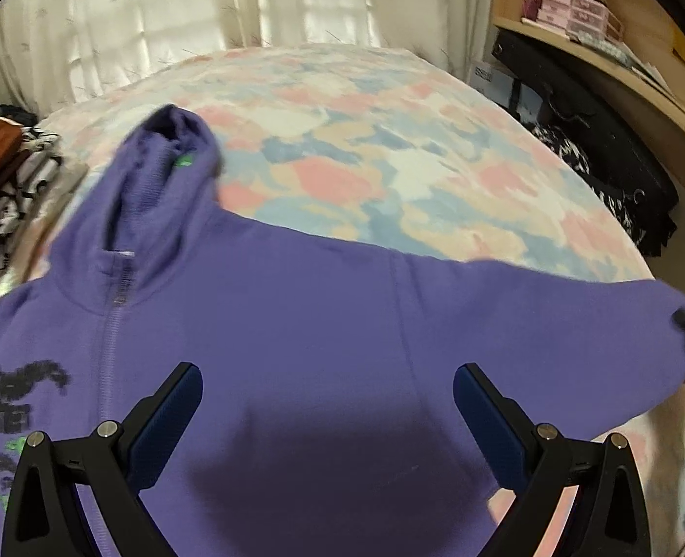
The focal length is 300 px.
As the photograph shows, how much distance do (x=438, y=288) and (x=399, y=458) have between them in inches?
5.01

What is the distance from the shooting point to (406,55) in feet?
2.44

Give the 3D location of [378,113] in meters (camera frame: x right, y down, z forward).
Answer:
(0.062, -0.268, 0.436)

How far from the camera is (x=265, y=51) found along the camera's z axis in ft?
2.40

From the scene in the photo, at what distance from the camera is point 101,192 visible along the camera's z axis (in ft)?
0.85

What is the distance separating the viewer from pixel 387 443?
0.509 feet

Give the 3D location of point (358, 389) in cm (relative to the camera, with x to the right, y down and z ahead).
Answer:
(1.0, 6.8, 17.5)

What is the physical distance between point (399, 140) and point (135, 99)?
686 millimetres

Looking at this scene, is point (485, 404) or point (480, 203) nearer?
point (485, 404)

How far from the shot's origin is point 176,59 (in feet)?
2.57

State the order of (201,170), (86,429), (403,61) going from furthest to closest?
(403,61), (201,170), (86,429)

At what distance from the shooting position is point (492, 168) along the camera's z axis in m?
0.36

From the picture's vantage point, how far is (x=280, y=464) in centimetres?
14.5

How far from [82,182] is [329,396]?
0.48 meters

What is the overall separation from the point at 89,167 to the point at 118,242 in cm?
28.3

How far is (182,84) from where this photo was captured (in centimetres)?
56.4

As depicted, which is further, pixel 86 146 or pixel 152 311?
pixel 86 146

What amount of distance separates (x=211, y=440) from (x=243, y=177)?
0.919 ft

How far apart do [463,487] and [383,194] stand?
0.28 metres

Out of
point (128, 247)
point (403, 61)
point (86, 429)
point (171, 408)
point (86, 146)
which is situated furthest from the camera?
point (403, 61)

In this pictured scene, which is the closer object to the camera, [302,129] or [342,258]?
[342,258]

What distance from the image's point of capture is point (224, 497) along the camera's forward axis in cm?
12.9

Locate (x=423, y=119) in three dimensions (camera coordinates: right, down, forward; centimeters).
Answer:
(13.6, -26.0, 43.3)
